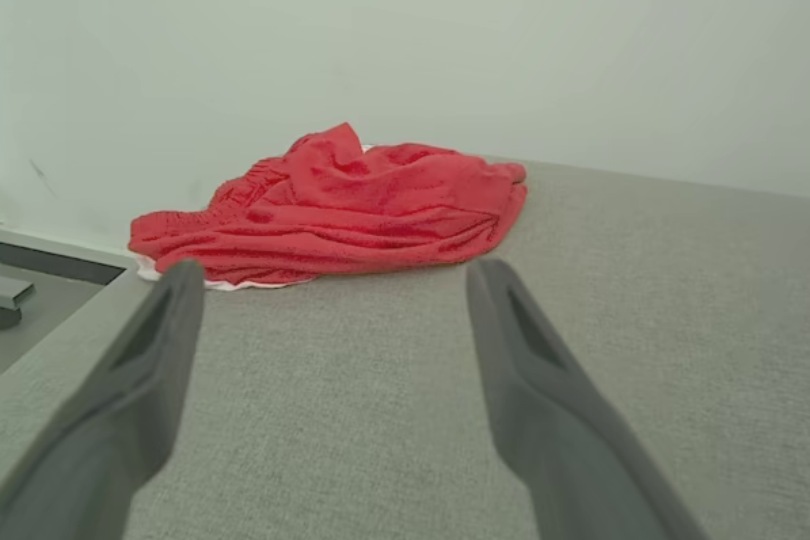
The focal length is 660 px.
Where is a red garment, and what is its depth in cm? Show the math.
Position in the image: (334, 209)
Edge pixels: (132, 227), (524, 177)
Size in pixels = sqrt((524 - 132)^2 + (227 - 177)^2) = 395 px
True size ≈ 25.1 cm
Depth = focal length * true size / size in pixels = 660 * 25.1 / 395 = 41.9 cm
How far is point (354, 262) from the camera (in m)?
0.37
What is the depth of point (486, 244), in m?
0.39
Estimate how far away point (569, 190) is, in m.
0.48
